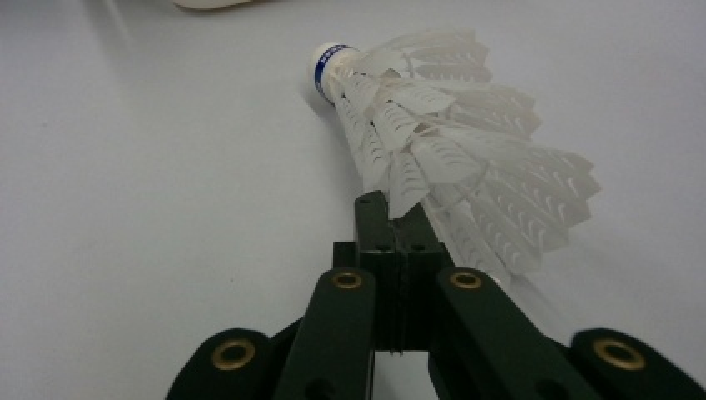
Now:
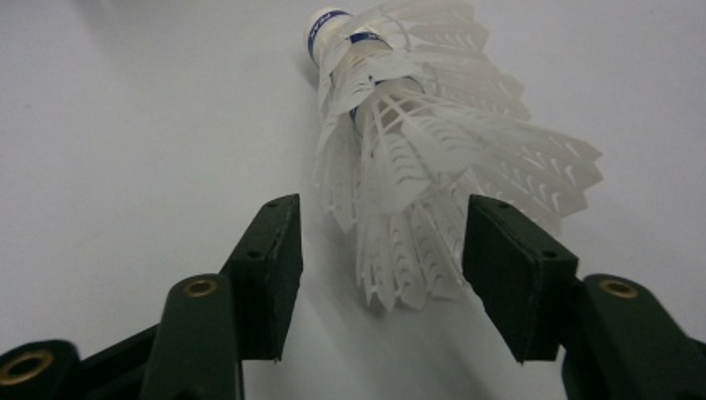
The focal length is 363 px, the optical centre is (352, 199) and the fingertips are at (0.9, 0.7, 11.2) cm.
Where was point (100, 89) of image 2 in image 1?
[112, 111]
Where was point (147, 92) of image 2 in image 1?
[156, 116]
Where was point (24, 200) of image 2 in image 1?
[29, 210]
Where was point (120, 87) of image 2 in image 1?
[131, 110]
